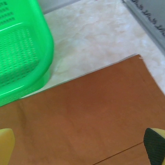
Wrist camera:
How far must the fingertips go to be at the green perforated plastic basket near column 0, row 58?
[A] 3.7cm [B] 30.3cm [C] 7.4cm [D] 15.0cm
-> [B]
